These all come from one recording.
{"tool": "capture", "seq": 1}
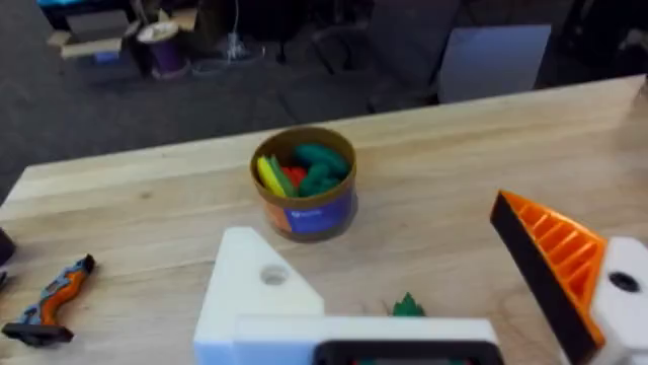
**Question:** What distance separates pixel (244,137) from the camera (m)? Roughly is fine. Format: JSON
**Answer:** {"answer_m": 0.68}

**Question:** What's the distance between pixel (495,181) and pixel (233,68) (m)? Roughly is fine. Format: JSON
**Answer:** {"answer_m": 2.54}

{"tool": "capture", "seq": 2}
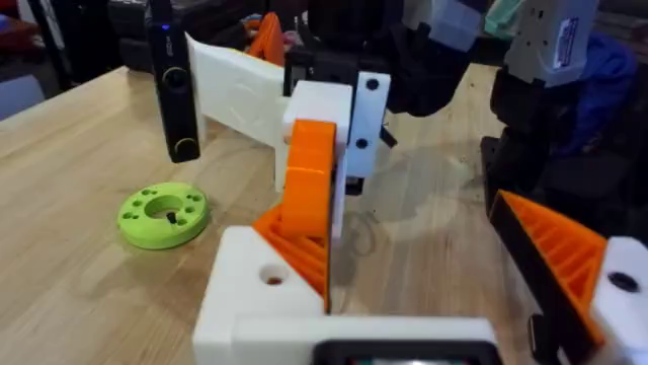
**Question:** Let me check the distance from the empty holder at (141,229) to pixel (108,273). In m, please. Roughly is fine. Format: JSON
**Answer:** {"answer_m": 0.05}

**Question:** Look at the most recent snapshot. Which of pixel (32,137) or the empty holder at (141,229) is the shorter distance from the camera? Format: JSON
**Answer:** {"answer": "empty holder at (141,229)"}

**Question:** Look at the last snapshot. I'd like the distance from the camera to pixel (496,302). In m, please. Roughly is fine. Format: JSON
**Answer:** {"answer_m": 0.34}

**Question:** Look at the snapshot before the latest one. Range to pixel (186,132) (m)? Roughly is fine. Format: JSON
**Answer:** {"answer_m": 2.27}

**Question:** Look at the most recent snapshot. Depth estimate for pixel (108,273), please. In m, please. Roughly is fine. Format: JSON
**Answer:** {"answer_m": 0.34}

